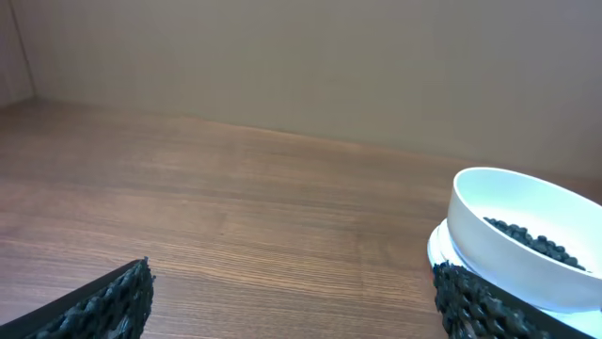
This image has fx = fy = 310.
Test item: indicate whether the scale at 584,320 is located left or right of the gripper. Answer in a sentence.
Relative to the end effector, the scale at 584,320 falls on the right.
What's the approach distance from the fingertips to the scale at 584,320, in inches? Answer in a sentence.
To be level with the scale at 584,320, the gripper must still advance 4.7 inches.
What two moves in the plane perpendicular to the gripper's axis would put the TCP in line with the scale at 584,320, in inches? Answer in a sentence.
The gripper should go 10.3 inches to the right and 6.9 inches down.
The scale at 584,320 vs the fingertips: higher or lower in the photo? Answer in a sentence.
In the photo, the scale at 584,320 appears lower than the fingertips.
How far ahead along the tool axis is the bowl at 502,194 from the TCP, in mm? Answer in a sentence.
Depth-wise, along the approach, the bowl at 502,194 lies in front of the fingers by 247 millimetres.
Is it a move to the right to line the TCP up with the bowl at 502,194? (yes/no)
yes
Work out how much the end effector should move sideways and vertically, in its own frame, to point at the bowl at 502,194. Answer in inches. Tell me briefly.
You'd move 9.6 inches to the right and 4.5 inches down.
